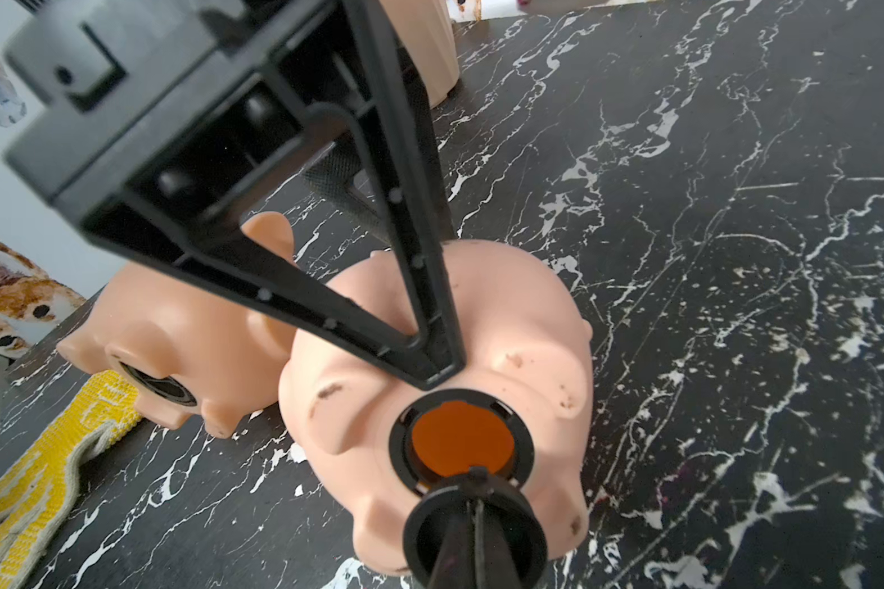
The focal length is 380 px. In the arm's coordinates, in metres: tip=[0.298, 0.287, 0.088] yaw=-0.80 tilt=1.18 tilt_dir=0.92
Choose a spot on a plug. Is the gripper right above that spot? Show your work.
Plug: pixel (421, 540)
Spot straight below the gripper: (480, 522)
Offset right in the picture ~ -0.008 m
Offset up in the picture ~ -0.005 m
Picture right, in the arm's axes = (cos(yaw), sin(yaw)) = (cos(-0.80), sin(-0.80)) = (0.697, -0.717)
Picture up, in the arm's axes = (-sin(yaw), cos(yaw)) = (0.717, 0.697)
Move = offset right * picture right + offset up * picture up = -0.008 * (0.697, -0.717) + (-0.005) * (0.717, 0.697) = (-0.009, 0.002) m
Goal = tip + move = (0.298, 0.287) + (-0.009, 0.002) = (0.289, 0.289) m
Length of the move = sqrt((-0.009)**2 + 0.002**2) = 0.009 m
Lined up (within 0.02 m)? 0.009 < 0.02, so yes
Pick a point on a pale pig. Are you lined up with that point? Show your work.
Pale pig: pixel (527, 315)
Spot straight below the gripper: (480, 522)
Offset right in the picture ~ 0.020 m
Offset up in the picture ~ 0.045 m
Picture right, in the arm's axes = (cos(yaw), sin(yaw)) = (cos(-0.80), sin(-0.80)) = (0.697, -0.717)
Picture up, in the arm's axes = (-sin(yaw), cos(yaw)) = (0.717, 0.697)
Move = offset right * picture right + offset up * picture up = 0.020 * (0.697, -0.717) + 0.045 * (0.717, 0.697) = (0.046, 0.017) m
Goal = tip + move = (0.298, 0.287) + (0.046, 0.017) = (0.344, 0.304) m
Length of the move = sqrt(0.046**2 + 0.017**2) = 0.049 m
Lined up (within 0.02 m)? 0.049 >= 0.02, so no
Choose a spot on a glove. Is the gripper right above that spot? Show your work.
Glove: pixel (41, 479)
Spot straight below the gripper: (480, 522)
Offset right in the picture ~ -0.379 m
Offset up in the picture ~ 0.062 m
Picture right, in the arm's axes = (cos(yaw), sin(yaw)) = (cos(-0.80), sin(-0.80)) = (0.697, -0.717)
Picture up, in the arm's axes = (-sin(yaw), cos(yaw)) = (0.717, 0.697)
Move = offset right * picture right + offset up * picture up = -0.379 * (0.697, -0.717) + 0.062 * (0.717, 0.697) = (-0.220, 0.315) m
Goal = tip + move = (0.298, 0.287) + (-0.220, 0.315) = (0.078, 0.602) m
Length of the move = sqrt((-0.220)**2 + 0.315**2) = 0.384 m
Lined up (within 0.02 m)? 0.384 >= 0.02, so no
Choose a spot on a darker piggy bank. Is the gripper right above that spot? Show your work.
Darker piggy bank: pixel (186, 340)
Spot straight below the gripper: (480, 522)
Offset right in the picture ~ -0.154 m
Offset up in the picture ~ 0.085 m
Picture right, in the arm's axes = (cos(yaw), sin(yaw)) = (cos(-0.80), sin(-0.80)) = (0.697, -0.717)
Picture up, in the arm's axes = (-sin(yaw), cos(yaw)) = (0.717, 0.697)
Move = offset right * picture right + offset up * picture up = -0.154 * (0.697, -0.717) + 0.085 * (0.717, 0.697) = (-0.046, 0.170) m
Goal = tip + move = (0.298, 0.287) + (-0.046, 0.170) = (0.252, 0.457) m
Length of the move = sqrt((-0.046)**2 + 0.170**2) = 0.176 m
Lined up (within 0.02 m)? 0.176 >= 0.02, so no
